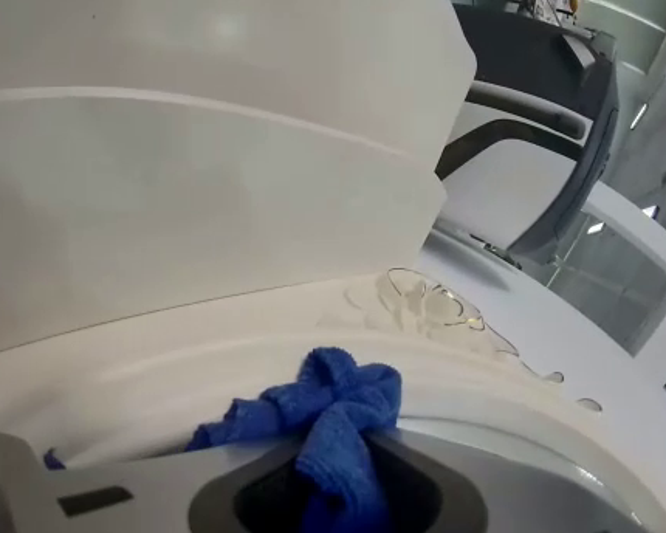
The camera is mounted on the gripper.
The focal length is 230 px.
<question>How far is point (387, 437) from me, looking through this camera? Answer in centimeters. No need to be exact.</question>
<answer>The depth is 8 cm.</answer>
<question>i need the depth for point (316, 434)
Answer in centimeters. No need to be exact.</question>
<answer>About 8 cm.</answer>
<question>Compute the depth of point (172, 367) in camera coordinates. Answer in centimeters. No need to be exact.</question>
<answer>It's about 10 cm away.</answer>
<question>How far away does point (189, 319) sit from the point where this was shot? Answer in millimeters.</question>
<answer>Somewhere near 132 mm.</answer>
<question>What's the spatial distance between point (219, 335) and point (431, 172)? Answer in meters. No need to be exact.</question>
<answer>0.30 m or so.</answer>
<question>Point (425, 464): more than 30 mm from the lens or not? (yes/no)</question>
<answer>Yes.</answer>
